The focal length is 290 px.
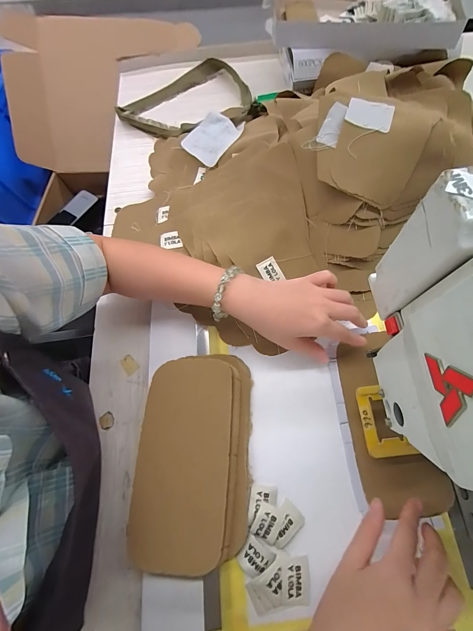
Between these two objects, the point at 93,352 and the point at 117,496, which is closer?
the point at 117,496

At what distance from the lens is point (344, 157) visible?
0.312m

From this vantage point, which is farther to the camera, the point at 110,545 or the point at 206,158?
the point at 206,158

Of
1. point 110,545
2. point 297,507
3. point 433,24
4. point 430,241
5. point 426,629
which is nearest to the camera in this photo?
point 430,241

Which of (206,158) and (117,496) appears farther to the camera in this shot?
(206,158)

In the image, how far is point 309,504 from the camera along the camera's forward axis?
12.22 inches

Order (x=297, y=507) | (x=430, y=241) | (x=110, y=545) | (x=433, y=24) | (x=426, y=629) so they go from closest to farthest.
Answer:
(x=430, y=241) → (x=426, y=629) → (x=297, y=507) → (x=110, y=545) → (x=433, y=24)

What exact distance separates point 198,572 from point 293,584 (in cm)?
9.2

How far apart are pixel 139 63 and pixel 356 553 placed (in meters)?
0.867

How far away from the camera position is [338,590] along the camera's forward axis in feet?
0.796

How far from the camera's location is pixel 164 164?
1.582 feet

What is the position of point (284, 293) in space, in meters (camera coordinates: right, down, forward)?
(0.055, -0.025, 0.301)

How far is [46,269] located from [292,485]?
1.068 ft

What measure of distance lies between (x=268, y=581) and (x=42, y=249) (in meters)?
0.379

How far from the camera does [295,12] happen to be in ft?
1.654

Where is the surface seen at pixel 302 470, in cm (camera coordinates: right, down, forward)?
(7.6, 16.7, 32.0)

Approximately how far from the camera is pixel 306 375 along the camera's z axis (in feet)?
1.137

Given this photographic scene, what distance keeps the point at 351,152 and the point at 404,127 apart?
2.65 inches

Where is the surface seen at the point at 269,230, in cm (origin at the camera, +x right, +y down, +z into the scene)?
(5.0, -11.9, 38.5)

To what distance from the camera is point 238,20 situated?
2.566ft

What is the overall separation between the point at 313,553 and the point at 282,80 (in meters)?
0.767

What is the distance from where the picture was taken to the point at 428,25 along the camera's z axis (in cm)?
41.1

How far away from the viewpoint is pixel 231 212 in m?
0.402
